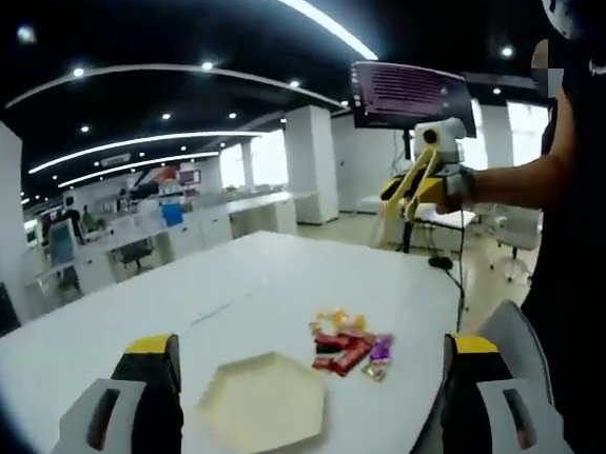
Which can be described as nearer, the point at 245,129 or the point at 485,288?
the point at 485,288

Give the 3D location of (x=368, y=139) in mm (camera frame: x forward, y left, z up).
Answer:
(4662, -1463, 2008)

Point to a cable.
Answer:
(445, 267)

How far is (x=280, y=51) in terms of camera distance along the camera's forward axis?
2290mm

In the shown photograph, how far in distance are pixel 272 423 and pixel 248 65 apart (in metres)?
3.53

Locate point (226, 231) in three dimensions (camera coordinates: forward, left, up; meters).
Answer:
(2.685, 0.963, -0.044)

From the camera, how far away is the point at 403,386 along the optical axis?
283 millimetres

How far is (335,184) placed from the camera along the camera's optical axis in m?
4.86

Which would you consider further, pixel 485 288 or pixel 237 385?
pixel 485 288

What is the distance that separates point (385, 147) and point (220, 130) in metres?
4.14

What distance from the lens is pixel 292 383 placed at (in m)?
0.32

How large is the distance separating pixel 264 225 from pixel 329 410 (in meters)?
3.25

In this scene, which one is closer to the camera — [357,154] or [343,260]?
[343,260]

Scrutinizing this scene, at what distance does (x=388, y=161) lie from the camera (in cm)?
446.9

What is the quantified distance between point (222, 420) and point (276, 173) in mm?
5601

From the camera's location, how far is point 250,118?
4980 mm

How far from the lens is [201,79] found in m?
2.62

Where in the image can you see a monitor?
(412, 95)

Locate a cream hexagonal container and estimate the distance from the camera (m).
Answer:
[264,401], 0.284 m

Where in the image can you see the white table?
(102,342)

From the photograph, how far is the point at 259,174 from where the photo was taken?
583.4cm
